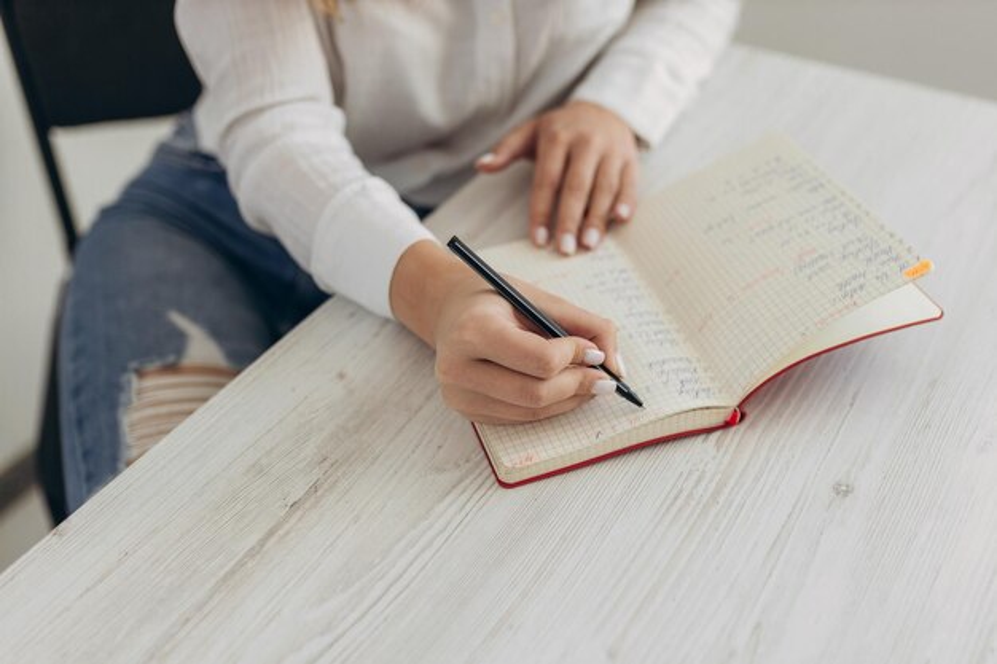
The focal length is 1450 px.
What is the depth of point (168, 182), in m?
1.092
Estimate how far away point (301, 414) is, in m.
0.805
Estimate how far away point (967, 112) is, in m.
1.000
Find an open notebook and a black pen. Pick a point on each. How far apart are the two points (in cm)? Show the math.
Open notebook: at (714, 303), depth: about 82.8 cm
Black pen: at (529, 309), depth: about 79.1 cm
Difference in the image plane: about 10.6 cm
Depth difference = 82.8 - 79.1 = 3.7 cm
Distance = sqrt(difference in the image plane^2 + depth difference^2) = sqrt(10.6^2 + 3.7^2) = 11.2 cm
